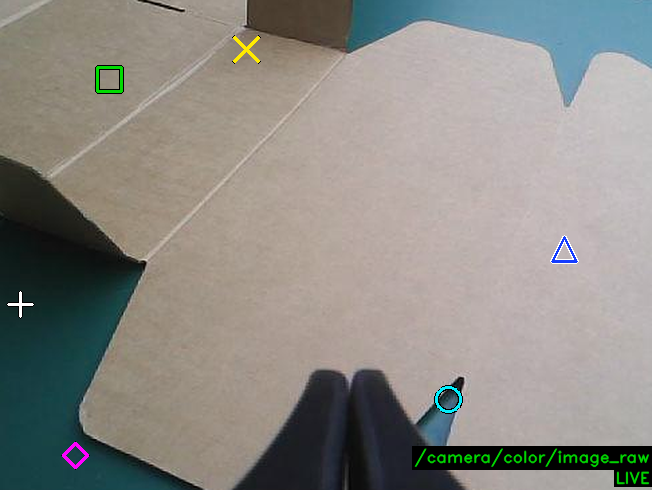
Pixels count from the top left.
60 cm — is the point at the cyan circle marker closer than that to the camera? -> yes
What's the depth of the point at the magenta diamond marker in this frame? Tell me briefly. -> Close to 28.2 cm.
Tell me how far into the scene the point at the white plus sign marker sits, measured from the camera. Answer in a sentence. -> The camera is 33.6 cm from the point at the white plus sign marker.
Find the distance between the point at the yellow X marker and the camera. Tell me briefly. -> 52.5 cm.
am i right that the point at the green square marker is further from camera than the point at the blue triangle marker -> yes
